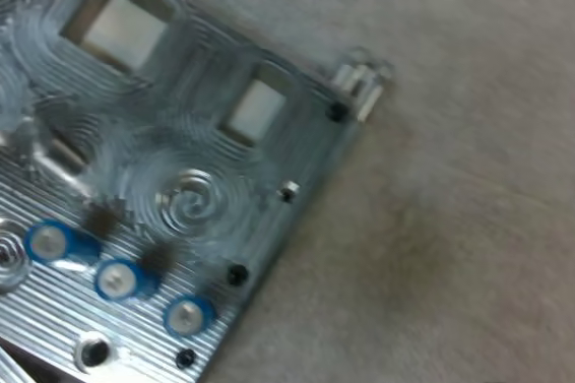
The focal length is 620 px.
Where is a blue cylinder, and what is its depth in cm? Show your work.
Position in the image: (53, 241)
Edge pixels: (24, 241), (100, 243)
Size in pixels = √((100 - 24)² + (243 - 241)²) = 76 px
True size ≈ 3.5 cm
Depth = focal length × true size / size in pixels = 620 × 3.5 / 76 = 28.6 cm
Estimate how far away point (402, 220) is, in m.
0.37
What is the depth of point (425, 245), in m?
0.37
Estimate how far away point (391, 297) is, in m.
0.36
